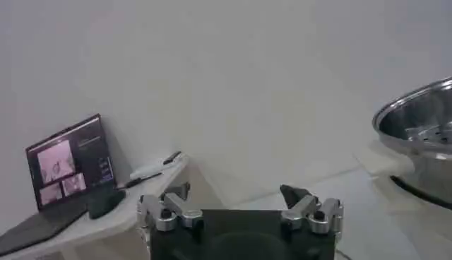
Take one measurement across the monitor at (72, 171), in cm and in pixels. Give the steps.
Real span ~ 24.6 cm
Edges: (59, 132), (80, 194)
Span in pixels = sqrt((80 - 59)**2 + (194 - 132)**2) = 65 px
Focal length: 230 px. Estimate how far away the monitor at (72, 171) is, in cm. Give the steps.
Distance from the camera = focal length * real span / span in pixels = 230 * 24.6 / 65 = 87.0 cm
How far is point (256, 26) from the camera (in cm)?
63.4
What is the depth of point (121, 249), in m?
0.90
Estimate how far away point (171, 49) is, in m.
0.71
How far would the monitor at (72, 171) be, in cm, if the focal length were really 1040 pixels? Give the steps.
Distance from the camera = focal length * real span / span in pixels = 1040 * 24.6 / 65 = 393.6 cm
